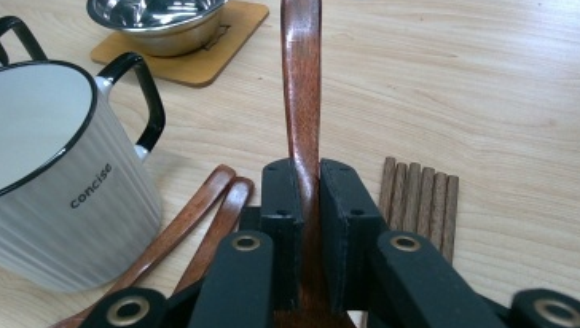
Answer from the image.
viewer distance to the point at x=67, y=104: 0.171 m
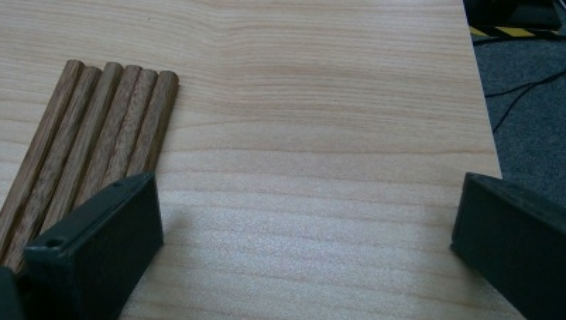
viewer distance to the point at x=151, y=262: 0.092 m
